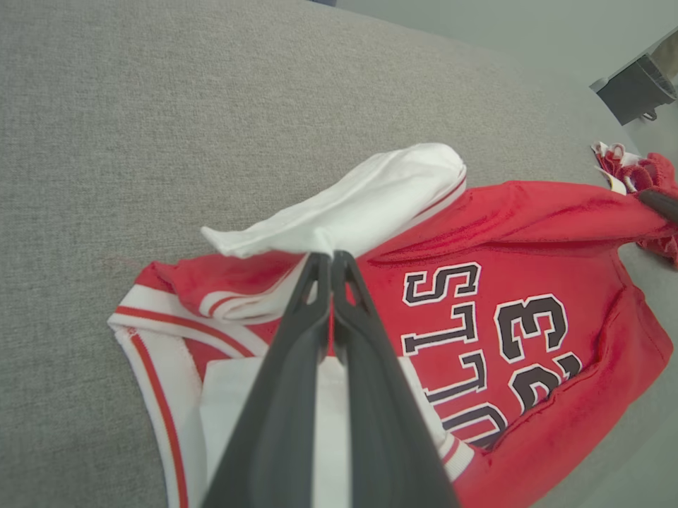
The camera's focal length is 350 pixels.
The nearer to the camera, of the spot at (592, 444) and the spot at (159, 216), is the spot at (159, 216).
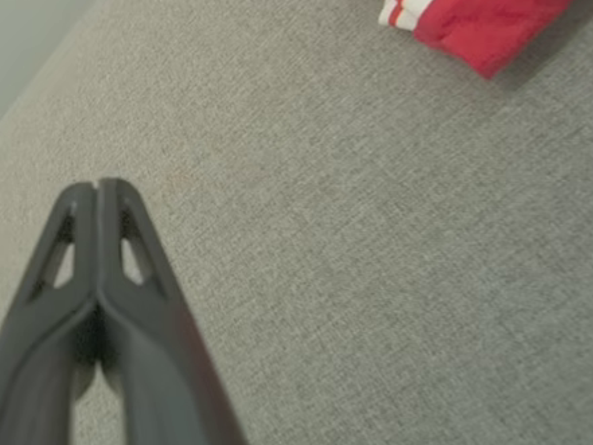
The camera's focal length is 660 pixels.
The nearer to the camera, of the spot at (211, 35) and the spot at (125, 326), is the spot at (125, 326).
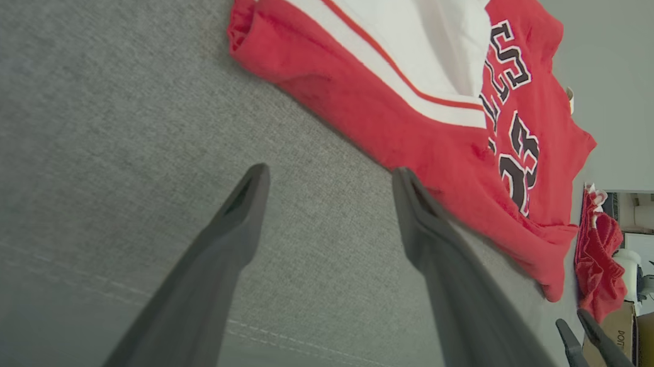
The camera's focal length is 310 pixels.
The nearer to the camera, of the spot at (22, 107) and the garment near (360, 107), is the spot at (22, 107).
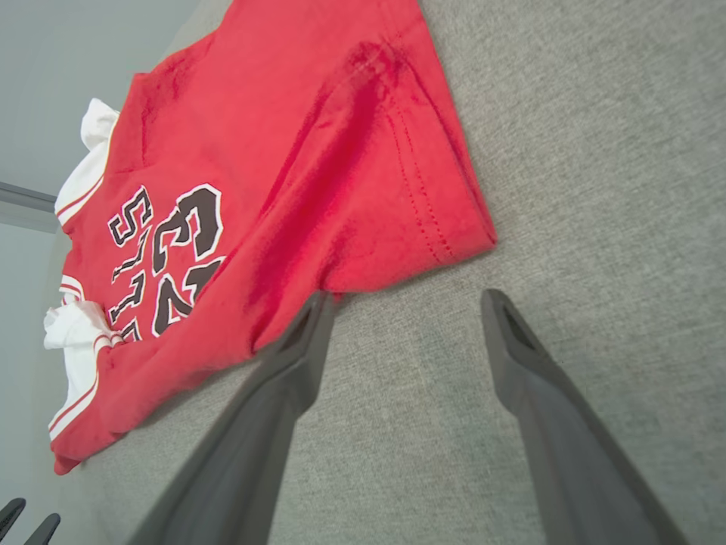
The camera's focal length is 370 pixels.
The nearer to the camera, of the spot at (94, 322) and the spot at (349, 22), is the spot at (349, 22).
